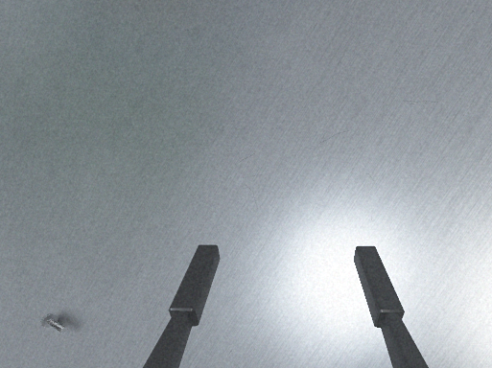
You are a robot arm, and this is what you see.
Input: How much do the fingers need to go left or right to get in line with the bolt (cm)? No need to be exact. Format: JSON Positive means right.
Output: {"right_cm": -17}
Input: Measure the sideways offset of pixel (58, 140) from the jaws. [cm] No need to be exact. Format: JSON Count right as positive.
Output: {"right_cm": -22}
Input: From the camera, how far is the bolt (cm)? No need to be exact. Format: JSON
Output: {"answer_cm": 19}
